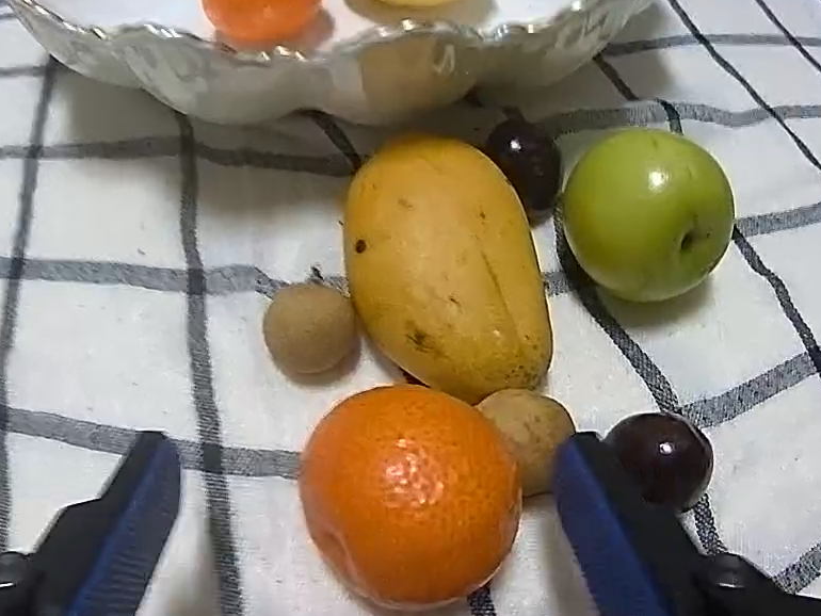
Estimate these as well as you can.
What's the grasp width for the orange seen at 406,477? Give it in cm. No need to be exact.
around 4 centimetres
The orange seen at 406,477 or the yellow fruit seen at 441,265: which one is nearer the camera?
the orange
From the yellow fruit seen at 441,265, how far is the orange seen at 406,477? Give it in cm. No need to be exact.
around 6 centimetres
